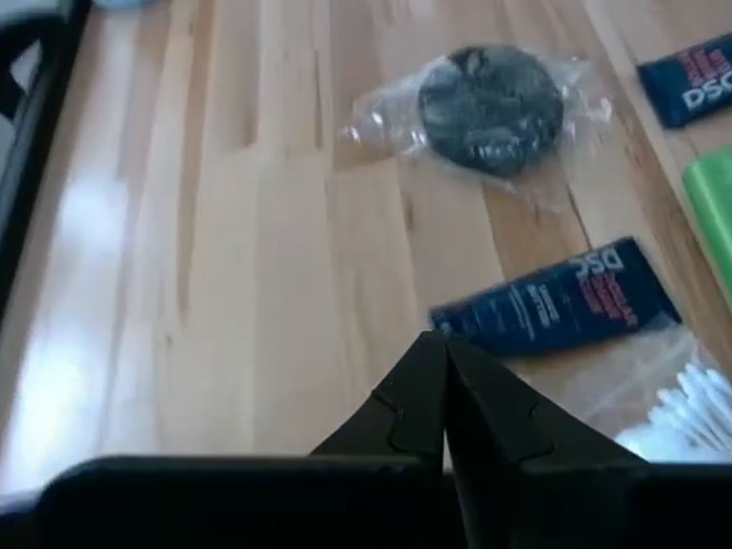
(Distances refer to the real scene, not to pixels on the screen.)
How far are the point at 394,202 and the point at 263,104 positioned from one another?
0.457 feet

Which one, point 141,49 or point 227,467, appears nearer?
point 227,467

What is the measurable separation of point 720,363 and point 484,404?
17.2cm

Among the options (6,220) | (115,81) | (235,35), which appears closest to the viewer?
(6,220)

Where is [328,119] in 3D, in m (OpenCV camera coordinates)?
(-0.024, -0.100, 0.324)

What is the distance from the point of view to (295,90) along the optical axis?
0.347 metres

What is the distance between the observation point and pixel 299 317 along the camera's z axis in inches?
10.41

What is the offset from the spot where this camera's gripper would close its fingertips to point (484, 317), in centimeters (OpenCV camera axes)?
(3.3, -0.2, 9.8)

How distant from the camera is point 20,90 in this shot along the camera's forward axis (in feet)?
1.504

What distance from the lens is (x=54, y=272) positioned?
0.347 m

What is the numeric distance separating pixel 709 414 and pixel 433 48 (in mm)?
262

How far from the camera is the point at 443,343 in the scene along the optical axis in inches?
3.84

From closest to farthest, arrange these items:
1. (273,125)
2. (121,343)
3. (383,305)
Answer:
(383,305) < (121,343) < (273,125)

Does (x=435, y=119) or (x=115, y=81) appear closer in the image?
(x=435, y=119)

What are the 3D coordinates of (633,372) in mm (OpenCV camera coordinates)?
(110, 40, 194)

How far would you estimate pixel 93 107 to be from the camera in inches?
16.58

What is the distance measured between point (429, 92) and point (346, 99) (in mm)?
62

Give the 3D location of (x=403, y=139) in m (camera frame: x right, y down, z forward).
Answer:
(0.023, -0.080, 0.295)

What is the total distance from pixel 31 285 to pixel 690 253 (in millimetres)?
396

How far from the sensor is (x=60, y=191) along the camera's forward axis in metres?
0.385

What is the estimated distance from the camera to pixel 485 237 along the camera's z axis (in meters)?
0.248

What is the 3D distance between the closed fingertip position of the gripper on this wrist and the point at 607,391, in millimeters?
122

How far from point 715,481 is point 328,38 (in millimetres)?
381

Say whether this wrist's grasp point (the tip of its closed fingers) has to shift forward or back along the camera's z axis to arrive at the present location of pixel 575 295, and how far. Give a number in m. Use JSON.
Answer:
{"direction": "forward", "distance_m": 0.098}

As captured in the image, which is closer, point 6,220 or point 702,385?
point 702,385

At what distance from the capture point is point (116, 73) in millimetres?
433

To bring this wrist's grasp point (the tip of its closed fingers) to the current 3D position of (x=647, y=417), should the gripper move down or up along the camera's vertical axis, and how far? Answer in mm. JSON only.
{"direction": "down", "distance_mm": 35}
